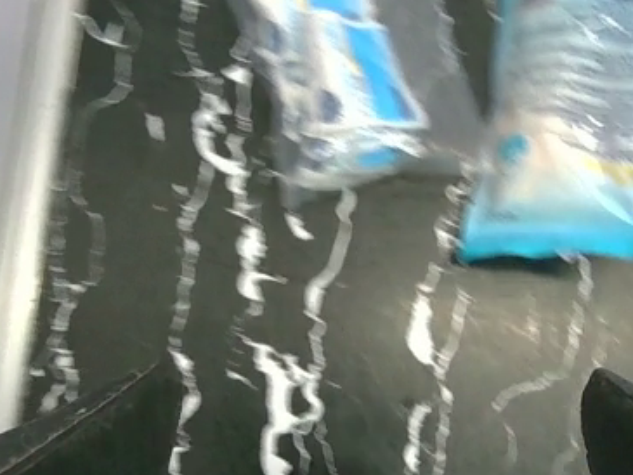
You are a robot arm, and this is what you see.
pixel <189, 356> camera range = 10.4 inches
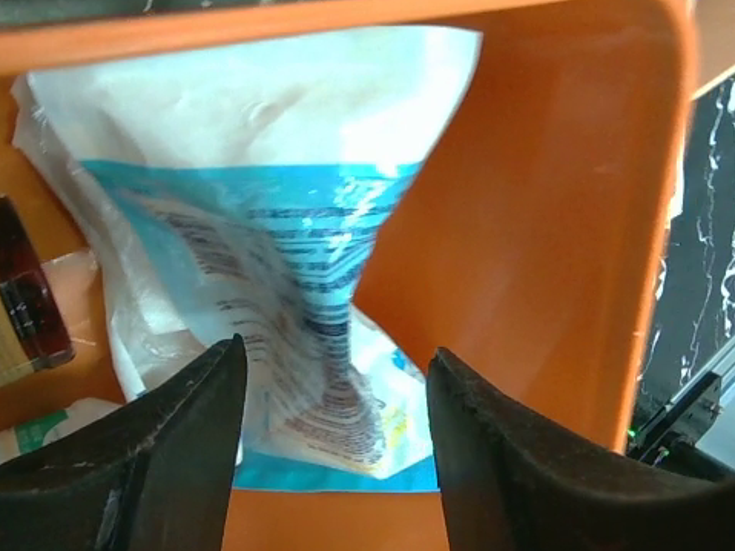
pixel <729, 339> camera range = 21.9 inches
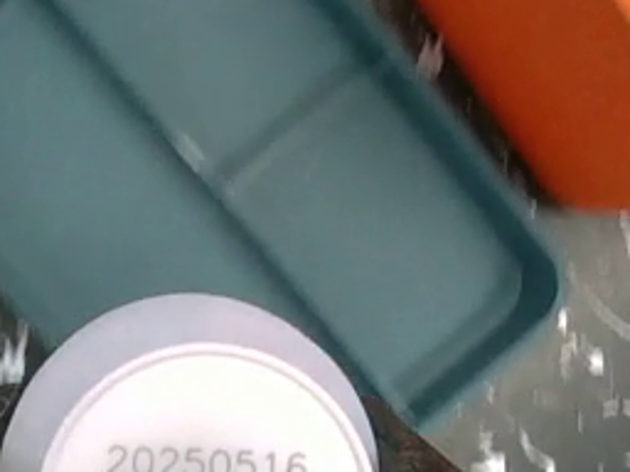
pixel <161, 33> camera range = 13.6 inches
